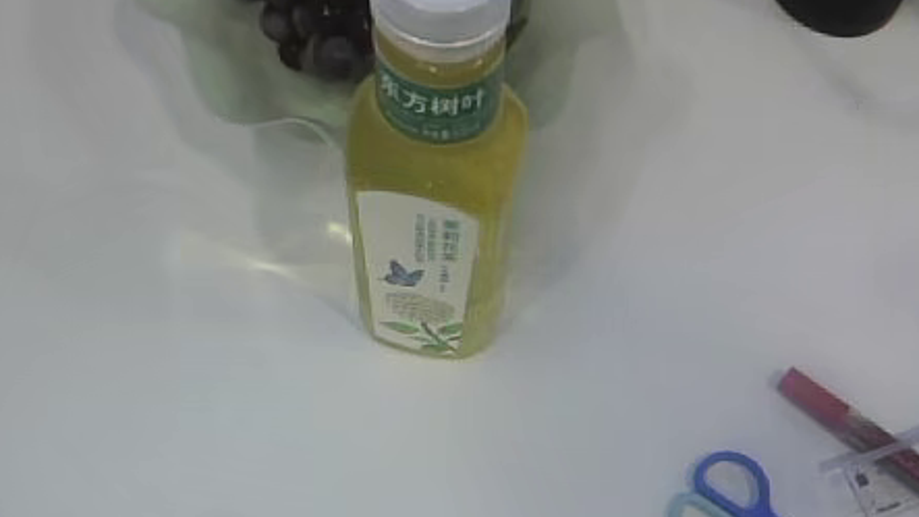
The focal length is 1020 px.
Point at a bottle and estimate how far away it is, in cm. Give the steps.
Position in the image: (438, 127)
Opposite edges: (352, 122), (523, 145)
Span in pixels = √((523 - 352)² + (145 - 122)²) = 173 px
True span ≈ 5.8 cm
Depth = focal length × true span / span in pixels = 1020 × 5.8 / 173 = 34.2 cm
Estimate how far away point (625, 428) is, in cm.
46.0
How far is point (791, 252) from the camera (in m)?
0.51
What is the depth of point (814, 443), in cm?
47.0
